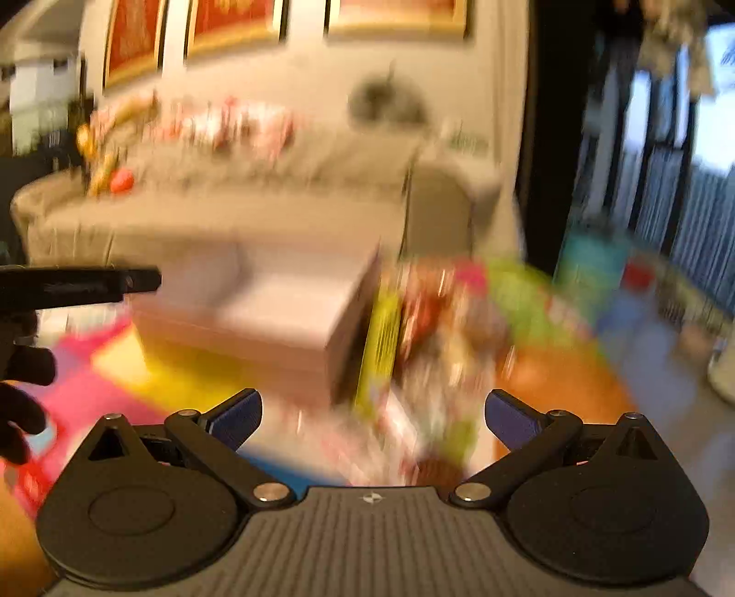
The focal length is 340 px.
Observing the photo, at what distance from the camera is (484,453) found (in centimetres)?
22.1

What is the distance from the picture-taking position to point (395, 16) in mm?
1126

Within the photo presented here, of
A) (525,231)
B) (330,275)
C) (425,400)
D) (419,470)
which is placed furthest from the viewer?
(525,231)

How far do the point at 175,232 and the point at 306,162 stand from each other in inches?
25.65

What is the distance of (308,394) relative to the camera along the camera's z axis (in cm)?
24.2

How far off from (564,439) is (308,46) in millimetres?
1810

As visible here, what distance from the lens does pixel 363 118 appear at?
4.421ft

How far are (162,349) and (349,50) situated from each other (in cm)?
159.5

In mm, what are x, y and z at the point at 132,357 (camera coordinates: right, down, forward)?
(-239, 49, 279)

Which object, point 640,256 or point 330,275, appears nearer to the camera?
point 330,275

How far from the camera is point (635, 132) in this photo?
2183mm

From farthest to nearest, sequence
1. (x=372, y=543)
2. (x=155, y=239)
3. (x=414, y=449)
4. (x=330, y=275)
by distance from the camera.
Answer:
1. (x=155, y=239)
2. (x=330, y=275)
3. (x=414, y=449)
4. (x=372, y=543)

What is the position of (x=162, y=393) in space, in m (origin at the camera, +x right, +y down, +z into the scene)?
(-0.181, 0.073, 0.249)

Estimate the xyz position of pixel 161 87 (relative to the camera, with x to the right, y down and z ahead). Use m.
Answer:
(-1.286, -1.349, 1.457)

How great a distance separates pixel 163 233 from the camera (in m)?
0.955

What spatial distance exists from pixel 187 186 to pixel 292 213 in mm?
876

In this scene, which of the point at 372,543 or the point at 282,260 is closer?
the point at 372,543

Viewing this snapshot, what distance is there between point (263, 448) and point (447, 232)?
681 millimetres

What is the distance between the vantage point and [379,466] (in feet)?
0.700

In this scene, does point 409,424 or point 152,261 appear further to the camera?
point 152,261

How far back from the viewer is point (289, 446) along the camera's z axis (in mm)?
223

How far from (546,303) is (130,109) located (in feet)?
7.325

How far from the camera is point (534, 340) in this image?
342mm
